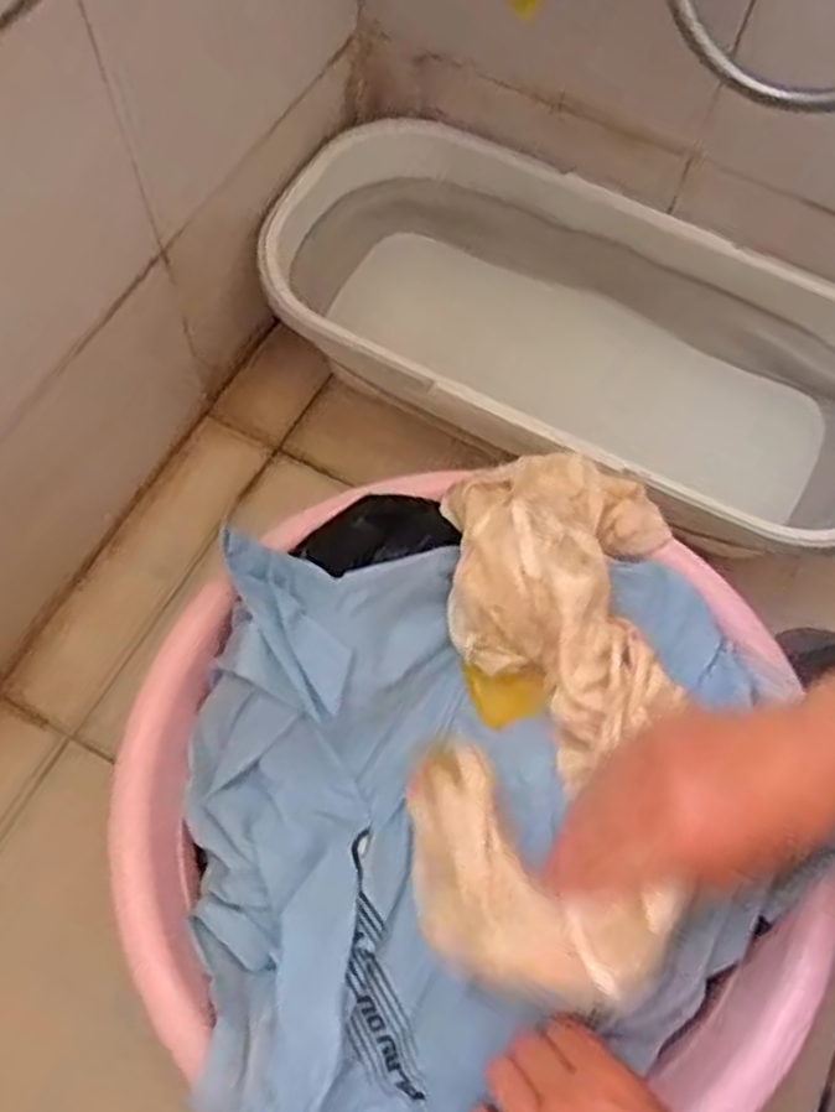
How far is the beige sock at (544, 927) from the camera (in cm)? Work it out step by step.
Edge pixels: (407, 795), (657, 968)
Actual size: about 15.2 cm
Size in the image = sqrt((657 - 407)^2 + (968 - 795)^2) = 304 px
Focal length: about 860 px
Depth = focal length * actual size / size in the image = 860 * 15.2 / 304 = 43.0 cm
